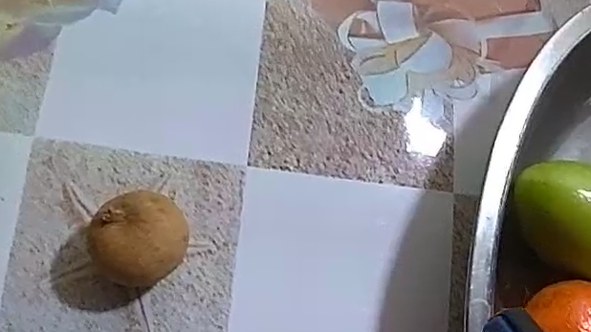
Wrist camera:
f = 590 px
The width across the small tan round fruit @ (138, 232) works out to 0.03 m.
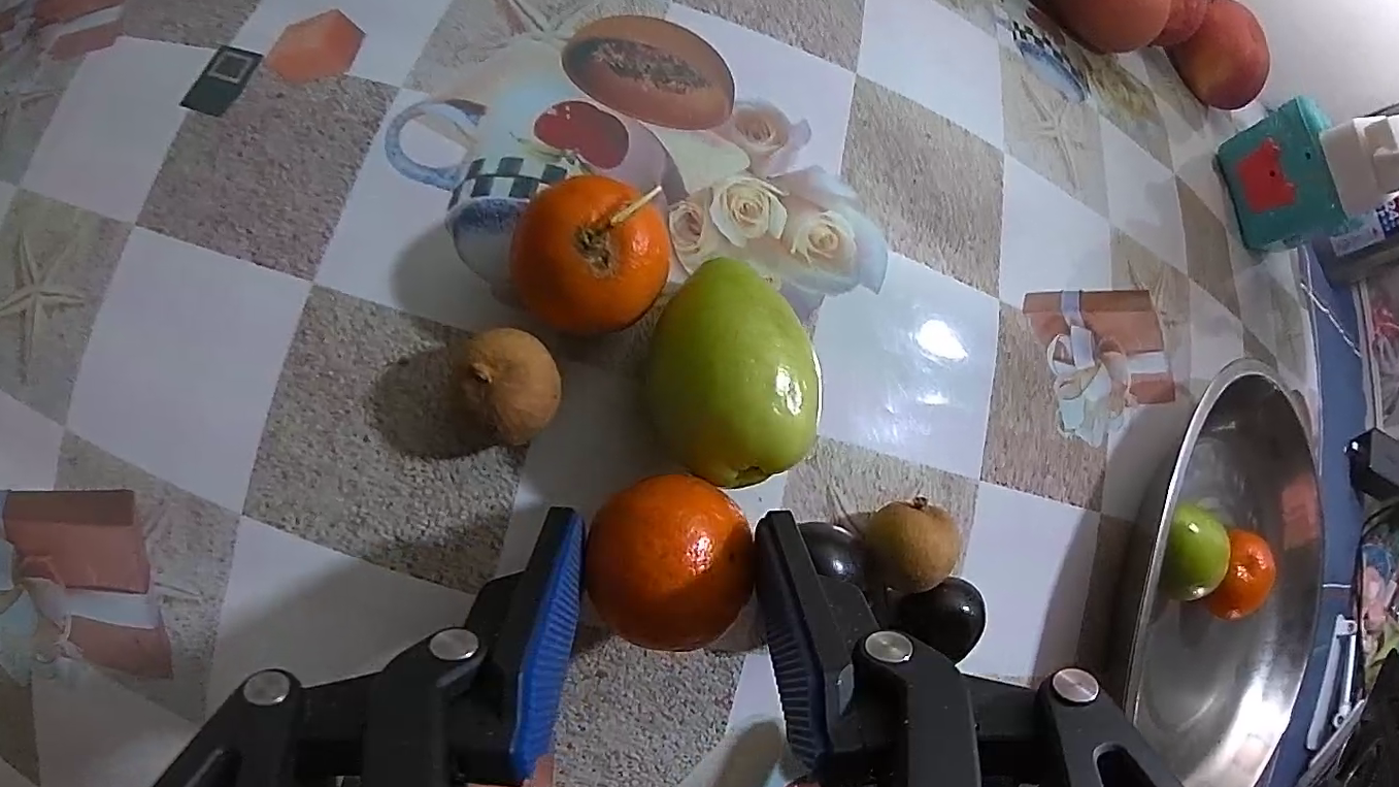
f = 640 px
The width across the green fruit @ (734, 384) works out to 0.04 m.
